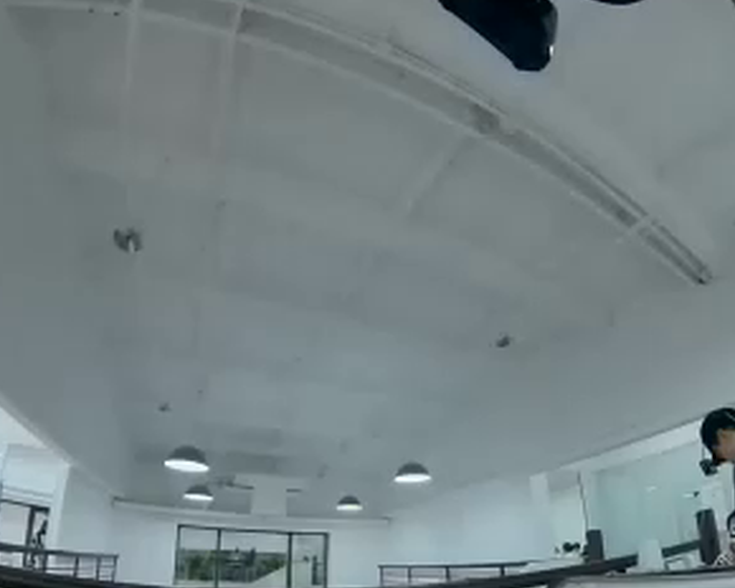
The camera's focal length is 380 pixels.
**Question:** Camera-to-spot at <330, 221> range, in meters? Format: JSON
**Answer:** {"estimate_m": 3.2}

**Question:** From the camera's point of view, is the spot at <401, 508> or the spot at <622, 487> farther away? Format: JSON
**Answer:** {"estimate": "spot at <401, 508>"}

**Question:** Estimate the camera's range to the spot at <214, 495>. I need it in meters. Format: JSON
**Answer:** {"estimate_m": 6.2}

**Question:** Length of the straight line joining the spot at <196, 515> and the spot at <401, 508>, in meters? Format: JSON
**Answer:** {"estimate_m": 3.7}

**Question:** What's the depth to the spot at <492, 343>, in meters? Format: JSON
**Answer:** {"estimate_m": 4.4}

